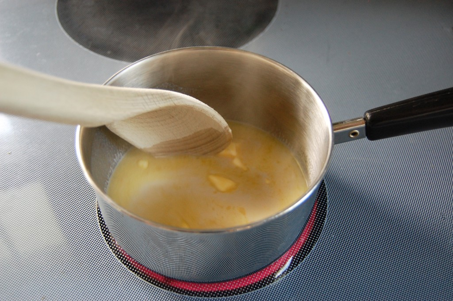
What is the depth value of the spot at (262, 26) in inches? Tell me briefly.
Estimated at 21.0 inches.

From the viewpoint of this shot, is the spot at (7, 124) under 12 inches away? Yes or no?
No.

Tell me the distance from the camera to the butter chunk at (222, 183). (in inches) Tell me briefly.
18.0 inches.

Guess how far the spot at (22, 252) is from the lens. (in inches) Answer in a sentence.
The spot at (22, 252) sits about 15.7 inches away.

Give the 3D distance separating the spot at (7, 124) and the butter chunk at (222, 183). (in inches) Tell me briefly.
Estimated: 6.2 inches.

